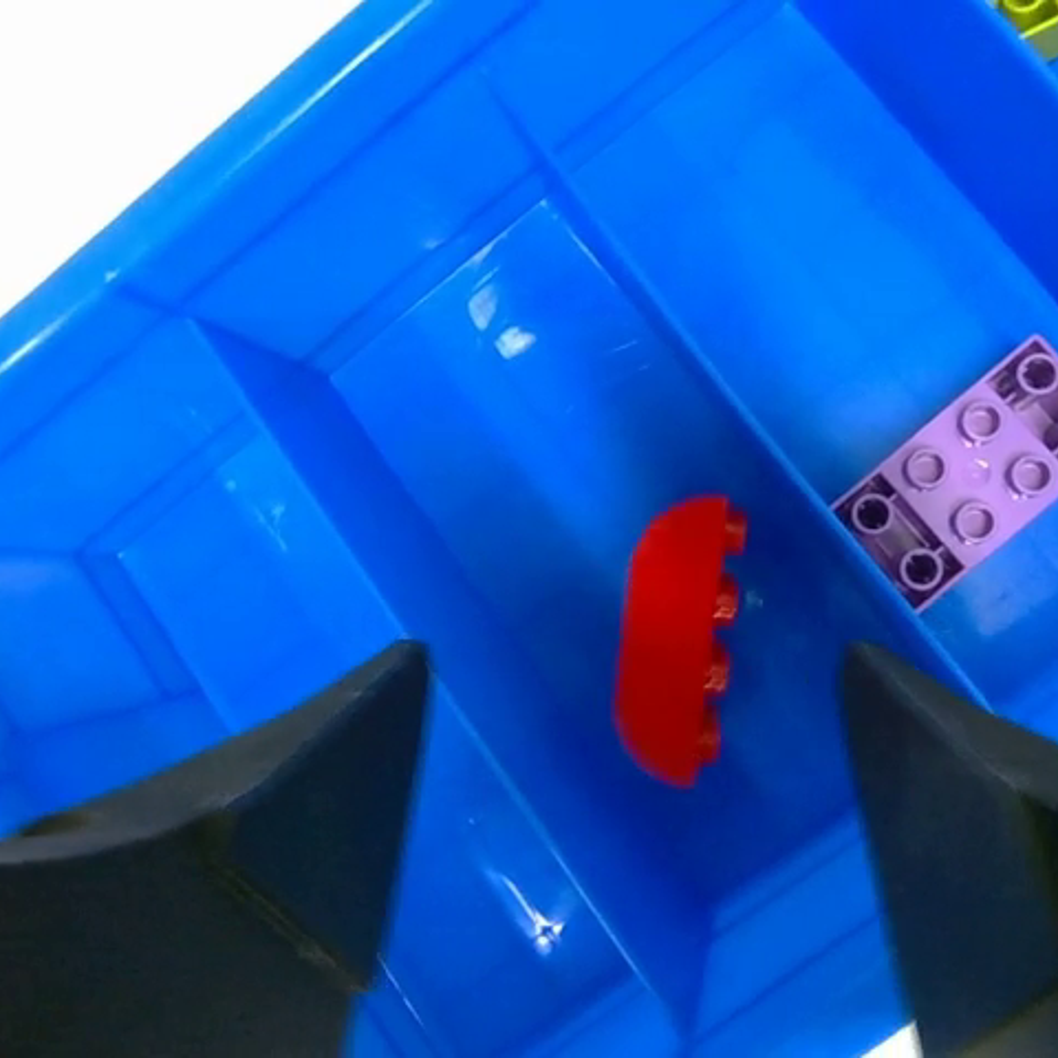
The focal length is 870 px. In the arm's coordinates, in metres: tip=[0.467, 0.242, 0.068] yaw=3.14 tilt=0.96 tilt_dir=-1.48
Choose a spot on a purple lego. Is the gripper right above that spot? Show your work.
Purple lego: pixel (1026, 430)
Spot straight below the gripper: (661, 656)
Gap right in the image ≈ 0.082 m
Gap up in the image ≈ 0.049 m
Image right, in the arm's axes = (cos(yaw), sin(yaw)) = (cos(3.14), sin(3.14)) = (-1.000, 0.002)
Image up, in the arm's axes = (-sin(yaw), cos(yaw)) = (-0.002, -1.000)
Move = gap right × image right + gap up × image up = 0.082 × (-1.000, 0.002) + 0.049 × (-0.002, -1.000) = (-0.082, -0.049) m
Target = tip + move = (0.467, 0.242) + (-0.082, -0.049) = (0.385, 0.193) m
Distance to move = √((-0.082)² + (-0.049)²) = 0.096 m
Lined up (within 0.02 m)? 0.096 ≥ 0.02, so no
